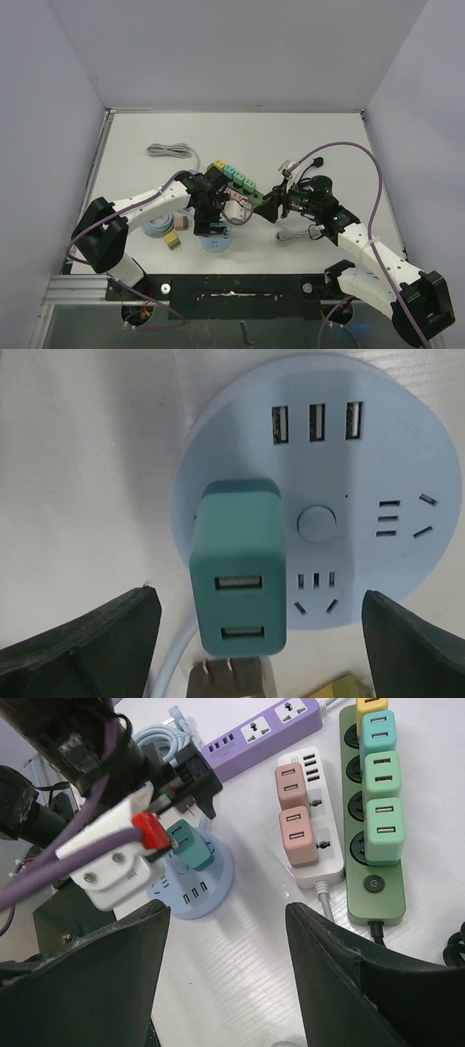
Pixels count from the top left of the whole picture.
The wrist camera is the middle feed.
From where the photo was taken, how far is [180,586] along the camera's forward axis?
0.656 feet

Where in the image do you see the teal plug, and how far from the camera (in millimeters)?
(237, 563), 104 millimeters

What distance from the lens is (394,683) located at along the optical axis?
0.330ft

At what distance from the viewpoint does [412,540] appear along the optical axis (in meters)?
0.149

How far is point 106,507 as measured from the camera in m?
0.181

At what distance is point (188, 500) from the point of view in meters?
0.145

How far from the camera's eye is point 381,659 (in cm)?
11.5

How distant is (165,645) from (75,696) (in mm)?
134

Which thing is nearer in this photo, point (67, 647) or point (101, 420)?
point (67, 647)

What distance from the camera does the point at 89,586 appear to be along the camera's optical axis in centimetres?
20.2

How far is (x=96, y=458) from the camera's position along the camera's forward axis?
6.71 inches

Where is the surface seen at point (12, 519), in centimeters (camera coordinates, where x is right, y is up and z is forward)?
(-9.5, 0.2, 18.6)

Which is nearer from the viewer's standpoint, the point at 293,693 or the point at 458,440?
the point at 458,440

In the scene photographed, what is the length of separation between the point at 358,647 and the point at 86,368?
185 mm

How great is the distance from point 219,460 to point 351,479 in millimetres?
46

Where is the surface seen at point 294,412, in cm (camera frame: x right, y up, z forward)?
(2.0, 3.5, 12.9)

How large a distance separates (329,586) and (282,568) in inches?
2.49

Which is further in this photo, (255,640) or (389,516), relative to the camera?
(389,516)

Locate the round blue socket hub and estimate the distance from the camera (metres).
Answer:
(392, 455), 0.133 metres
